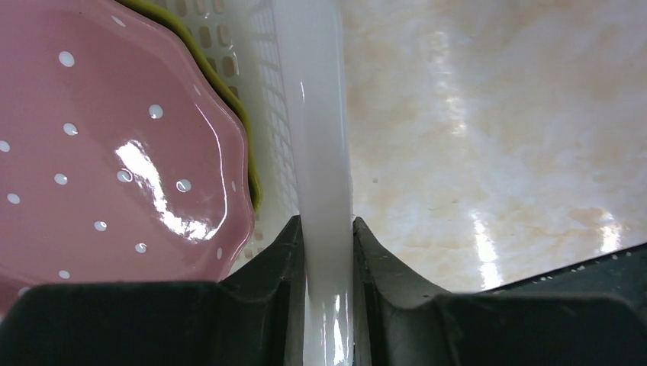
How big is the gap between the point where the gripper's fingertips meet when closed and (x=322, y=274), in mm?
34

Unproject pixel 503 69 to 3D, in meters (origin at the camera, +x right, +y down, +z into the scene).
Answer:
(0.103, -0.067, 0.194)

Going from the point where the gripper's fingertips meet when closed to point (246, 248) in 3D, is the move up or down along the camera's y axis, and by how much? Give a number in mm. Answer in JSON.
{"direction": "down", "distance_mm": 28}

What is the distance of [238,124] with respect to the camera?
6.32 inches

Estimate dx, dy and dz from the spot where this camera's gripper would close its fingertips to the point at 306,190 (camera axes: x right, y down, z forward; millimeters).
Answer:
(-7, -17, -43)

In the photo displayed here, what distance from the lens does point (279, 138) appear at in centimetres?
20.6

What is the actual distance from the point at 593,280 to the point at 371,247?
263 millimetres

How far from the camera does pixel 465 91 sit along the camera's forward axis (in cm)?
19.8

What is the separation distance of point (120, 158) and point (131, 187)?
0.016 metres

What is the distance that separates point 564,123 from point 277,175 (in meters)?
0.189

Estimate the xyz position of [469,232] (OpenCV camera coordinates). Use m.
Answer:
(0.104, 0.037, 0.243)

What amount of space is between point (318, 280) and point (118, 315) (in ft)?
0.302

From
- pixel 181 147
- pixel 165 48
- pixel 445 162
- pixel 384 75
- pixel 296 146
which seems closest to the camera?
pixel 296 146

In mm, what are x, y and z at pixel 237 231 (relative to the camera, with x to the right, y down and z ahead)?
(-51, 27, 184)

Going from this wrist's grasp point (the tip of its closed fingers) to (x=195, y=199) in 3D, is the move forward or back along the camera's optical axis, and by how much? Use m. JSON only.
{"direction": "forward", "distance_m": 0.031}

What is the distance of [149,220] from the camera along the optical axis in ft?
0.600

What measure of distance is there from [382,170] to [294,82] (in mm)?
135

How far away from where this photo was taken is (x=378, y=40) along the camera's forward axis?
7.25 inches

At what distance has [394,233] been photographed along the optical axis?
24.0 cm

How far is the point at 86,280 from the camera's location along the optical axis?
0.644ft

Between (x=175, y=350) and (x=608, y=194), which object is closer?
(x=175, y=350)

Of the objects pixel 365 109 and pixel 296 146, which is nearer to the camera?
pixel 296 146

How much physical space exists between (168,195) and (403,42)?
15.5cm

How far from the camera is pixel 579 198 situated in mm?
234

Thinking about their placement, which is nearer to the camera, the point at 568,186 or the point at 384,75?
the point at 384,75

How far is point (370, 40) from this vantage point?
0.184 meters

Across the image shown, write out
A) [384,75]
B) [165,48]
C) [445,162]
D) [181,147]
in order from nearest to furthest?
[165,48]
[181,147]
[384,75]
[445,162]
